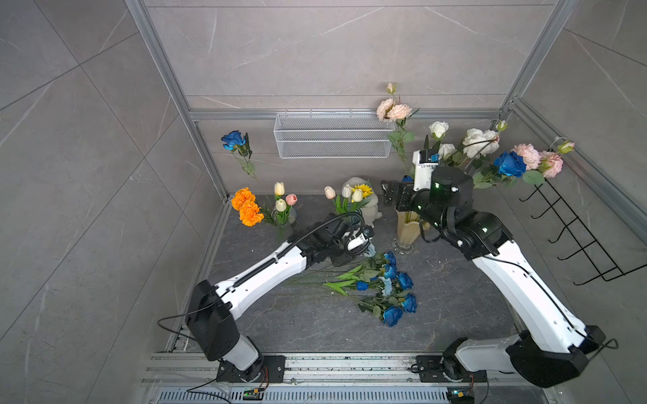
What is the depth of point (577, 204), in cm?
68.5
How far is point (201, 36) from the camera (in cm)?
75.7
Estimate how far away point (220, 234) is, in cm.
110.5
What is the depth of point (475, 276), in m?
0.954
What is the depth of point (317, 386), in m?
0.730
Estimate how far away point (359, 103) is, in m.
0.922
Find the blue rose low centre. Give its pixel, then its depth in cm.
(409, 304), 83.6 cm
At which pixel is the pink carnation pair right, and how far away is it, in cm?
(550, 164), 66.4 cm
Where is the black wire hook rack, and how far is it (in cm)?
(608, 270), 59.0 cm
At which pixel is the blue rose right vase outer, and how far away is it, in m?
(509, 163), 0.610 m
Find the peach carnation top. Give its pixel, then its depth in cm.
(387, 109), 82.2 cm
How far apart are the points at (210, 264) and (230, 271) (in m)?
0.103
